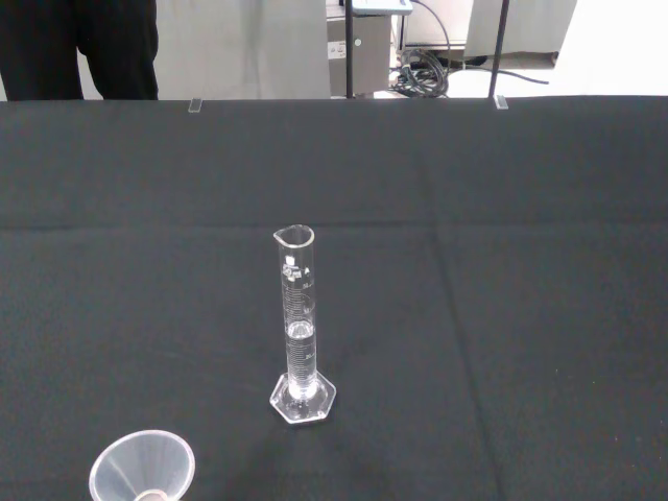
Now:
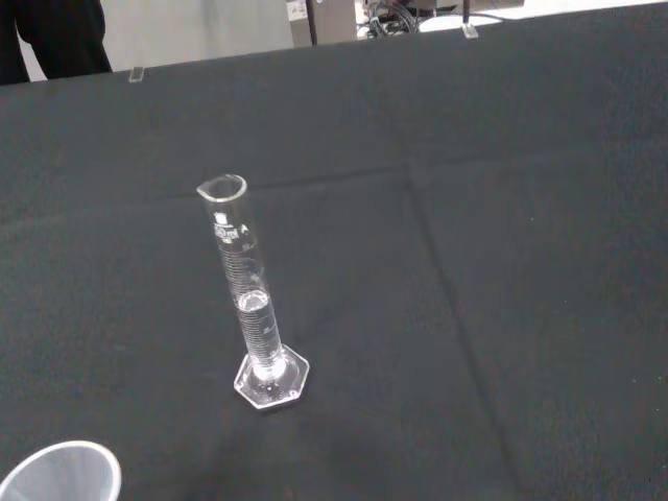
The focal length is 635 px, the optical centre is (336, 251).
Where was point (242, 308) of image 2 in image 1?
[290, 334]
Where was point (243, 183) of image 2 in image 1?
[312, 234]
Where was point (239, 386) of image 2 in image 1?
[274, 402]
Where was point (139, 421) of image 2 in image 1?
[186, 421]
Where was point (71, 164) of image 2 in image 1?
[134, 183]
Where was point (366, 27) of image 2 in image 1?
[398, 72]
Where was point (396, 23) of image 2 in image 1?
[426, 71]
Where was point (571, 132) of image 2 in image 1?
[583, 209]
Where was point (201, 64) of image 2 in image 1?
[255, 103]
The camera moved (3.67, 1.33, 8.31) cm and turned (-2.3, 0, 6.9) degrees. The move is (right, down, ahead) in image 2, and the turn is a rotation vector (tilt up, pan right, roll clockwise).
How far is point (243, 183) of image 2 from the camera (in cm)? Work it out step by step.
Same point in image 1: (312, 234)
Lens distortion: small
With the camera's turn undone = (312, 234) rotated by (2.3, 0, -6.9) degrees = (309, 212)
Parallax in x = 309 - 243 = 66 px
Pixels from centre = 309 - 336 = -27 px
Depth = (focal length · move right - pixels from centre · move ahead) / parallax = (635 · 3.67 - (-27) · 8.31) / 66 = (2330.45 - (-224.37)) / 66 = 2554.82 / 66 = 38.7 cm
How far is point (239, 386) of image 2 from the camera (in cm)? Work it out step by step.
Same point in image 1: (274, 402)
Lens distortion: small
With the camera's turn undone = (274, 402) rotated by (2.3, 0, -6.9) degrees = (291, 382)
Parallax in x = 291 - 239 = 52 px
Pixels from centre = 291 - 336 = -45 px
Depth = (focal length · move right - pixels from centre · move ahead) / parallax = (635 · 3.67 - (-45) · 8.31) / 52 = (2330.45 - (-373.95)) / 52 = 2704.4 / 52 = 52.0 cm
